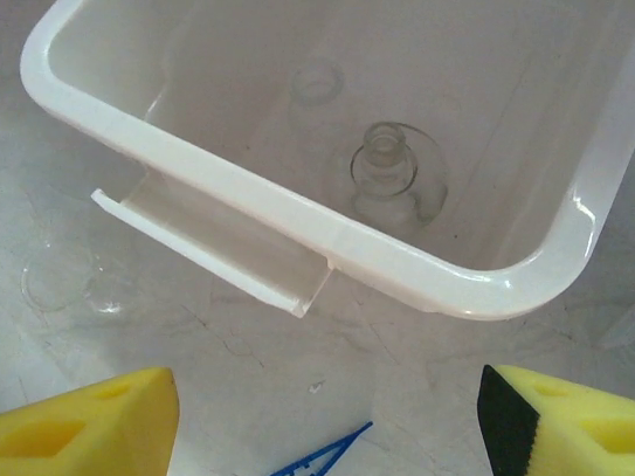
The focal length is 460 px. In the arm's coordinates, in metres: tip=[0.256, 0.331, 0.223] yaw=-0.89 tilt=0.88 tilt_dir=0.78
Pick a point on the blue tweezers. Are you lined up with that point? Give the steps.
Blue tweezers: pixel (345, 442)
Where the gripper would land if it went straight down: (370, 408)
Error right in the picture ≈ -0.016 m
Error up in the picture ≈ -0.019 m
Picture right, in the arm's axes = (cos(yaw), sin(yaw)) = (cos(-0.89), sin(-0.89)) = (0.629, -0.777)
Picture up, in the arm's axes = (-sin(yaw), cos(yaw)) = (0.777, 0.629)
Move = error right × picture right + error up × picture up = -0.016 × (0.629, -0.777) + (-0.019) × (0.777, 0.629) = (-0.025, 0.000) m
Goal = tip + move = (0.256, 0.331) + (-0.025, 0.000) = (0.231, 0.331) m
Distance to move = √((-0.025)² + 0.000²) = 0.025 m
Lined up (within 0.02 m)? 0.025 ≥ 0.02, so no
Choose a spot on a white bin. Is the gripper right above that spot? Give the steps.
White bin: pixel (522, 48)
Where the gripper would land if it went straight down: (370, 408)
Error right in the picture ≈ 0.132 m
Error up in the picture ≈ 0.256 m
Picture right, in the arm's axes = (cos(yaw), sin(yaw)) = (cos(-0.89), sin(-0.89)) = (0.629, -0.777)
Picture up, in the arm's axes = (-sin(yaw), cos(yaw)) = (0.777, 0.629)
Move = error right × picture right + error up × picture up = 0.132 × (0.629, -0.777) + 0.256 × (0.777, 0.629) = (0.282, 0.058) m
Goal = tip + move = (0.256, 0.331) + (0.282, 0.058) = (0.538, 0.389) m
Distance to move = √(0.282² + 0.058²) = 0.288 m
Lined up (within 0.02 m)? 0.288 ≥ 0.02, so no
